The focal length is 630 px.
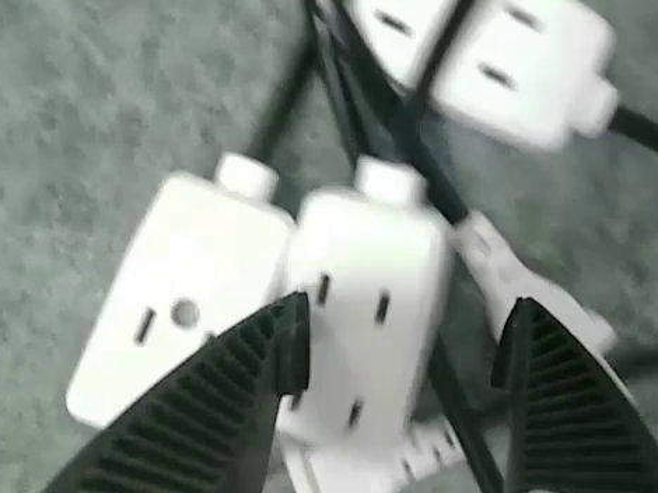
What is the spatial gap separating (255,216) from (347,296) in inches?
0.93

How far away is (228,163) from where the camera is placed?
127 millimetres

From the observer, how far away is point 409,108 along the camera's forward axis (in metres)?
0.121

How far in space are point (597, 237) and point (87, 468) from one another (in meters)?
0.113

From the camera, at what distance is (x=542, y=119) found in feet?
0.397

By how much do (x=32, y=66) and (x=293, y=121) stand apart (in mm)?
55

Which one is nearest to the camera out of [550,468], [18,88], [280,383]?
[550,468]

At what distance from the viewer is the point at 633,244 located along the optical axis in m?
0.143

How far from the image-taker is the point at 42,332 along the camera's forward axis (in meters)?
0.142

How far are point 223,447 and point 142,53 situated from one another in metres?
0.085

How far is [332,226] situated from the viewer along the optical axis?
0.121 metres

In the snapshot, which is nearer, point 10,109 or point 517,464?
point 517,464

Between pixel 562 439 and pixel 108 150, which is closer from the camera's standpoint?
pixel 562 439

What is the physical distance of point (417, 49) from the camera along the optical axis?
118 mm

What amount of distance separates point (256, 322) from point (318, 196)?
0.088 ft

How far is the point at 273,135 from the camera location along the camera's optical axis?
0.135m

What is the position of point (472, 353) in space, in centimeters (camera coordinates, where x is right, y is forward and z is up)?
(3.3, 14.5, -2.5)

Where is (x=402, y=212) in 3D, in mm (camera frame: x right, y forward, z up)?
(14, 122, 7)

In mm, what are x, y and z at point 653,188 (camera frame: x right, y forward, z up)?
(74, 142, 13)

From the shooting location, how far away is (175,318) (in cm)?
12.3

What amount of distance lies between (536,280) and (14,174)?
114 mm

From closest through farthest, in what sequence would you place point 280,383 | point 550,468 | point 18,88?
point 550,468, point 280,383, point 18,88

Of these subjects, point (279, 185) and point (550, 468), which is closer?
point (550, 468)
